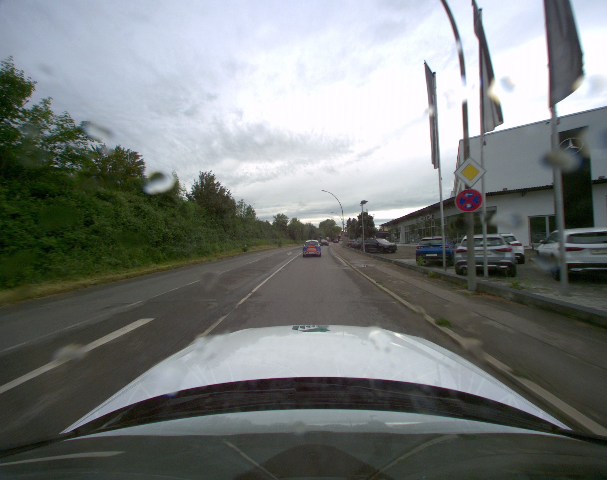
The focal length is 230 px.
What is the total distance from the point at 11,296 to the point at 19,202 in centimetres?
607

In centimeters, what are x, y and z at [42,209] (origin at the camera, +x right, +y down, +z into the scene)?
(-1168, -125, 1002)

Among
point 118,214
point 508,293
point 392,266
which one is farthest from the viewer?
point 118,214

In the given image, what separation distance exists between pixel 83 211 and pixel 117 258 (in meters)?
2.99

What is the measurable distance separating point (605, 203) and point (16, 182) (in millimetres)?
39212

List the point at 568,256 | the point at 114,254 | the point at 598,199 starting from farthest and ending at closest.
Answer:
1. the point at 598,199
2. the point at 114,254
3. the point at 568,256

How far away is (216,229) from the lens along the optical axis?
1077 inches

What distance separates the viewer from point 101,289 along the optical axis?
317 inches

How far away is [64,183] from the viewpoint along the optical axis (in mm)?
13292

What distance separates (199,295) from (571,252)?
35.9 feet

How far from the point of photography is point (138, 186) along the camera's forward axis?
19.3 m

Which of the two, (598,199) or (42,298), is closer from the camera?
(42,298)

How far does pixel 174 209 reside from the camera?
1994cm

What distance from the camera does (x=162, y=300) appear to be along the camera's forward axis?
19.5 feet

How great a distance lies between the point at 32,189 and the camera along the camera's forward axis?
11.1 metres

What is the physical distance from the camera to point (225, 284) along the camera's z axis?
7.81 metres

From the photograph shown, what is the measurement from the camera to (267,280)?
8563 mm

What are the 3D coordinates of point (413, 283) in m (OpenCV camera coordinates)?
(3.38, 1.40, 7.25)

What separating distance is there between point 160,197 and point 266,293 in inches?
723

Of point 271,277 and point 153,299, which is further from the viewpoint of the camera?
point 271,277

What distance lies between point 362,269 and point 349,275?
5.63 feet

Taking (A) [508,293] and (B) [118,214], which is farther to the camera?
(B) [118,214]

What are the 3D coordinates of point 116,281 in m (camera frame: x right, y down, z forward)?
(-8.22, 1.84, 9.78)
